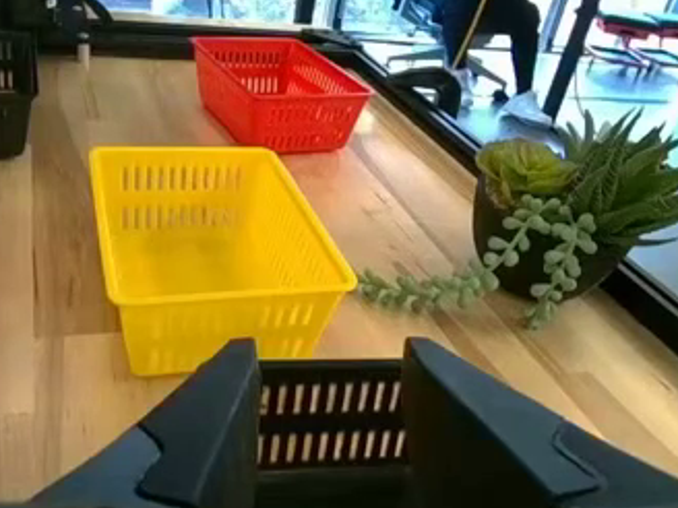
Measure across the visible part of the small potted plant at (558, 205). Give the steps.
Actual size ≈ 18.1 cm
Endpoints: (401, 308), (665, 136)
Size in the image = √((665 - 401)² + (308 - 136)²) = 315 px
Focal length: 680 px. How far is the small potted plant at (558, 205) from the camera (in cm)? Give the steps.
Depth = focal length · actual size / size in the image = 680 · 18.1 / 315 = 39.1 cm
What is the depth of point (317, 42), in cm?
86.9
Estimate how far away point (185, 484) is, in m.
0.06
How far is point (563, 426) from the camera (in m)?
0.07
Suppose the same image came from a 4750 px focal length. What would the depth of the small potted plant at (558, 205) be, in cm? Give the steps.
Depth = focal length · actual size / size in the image = 4750 · 18.1 / 315 = 272.9 cm
